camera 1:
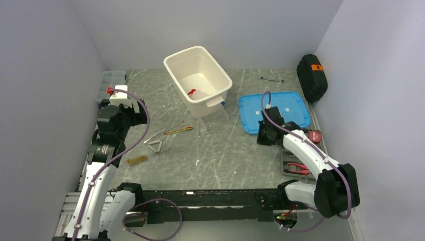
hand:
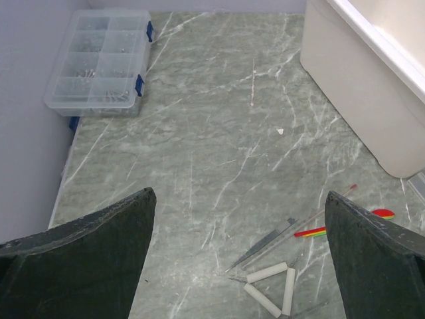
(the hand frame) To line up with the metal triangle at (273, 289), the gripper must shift right.
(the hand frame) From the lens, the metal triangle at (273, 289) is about thirty-seven centimetres away.
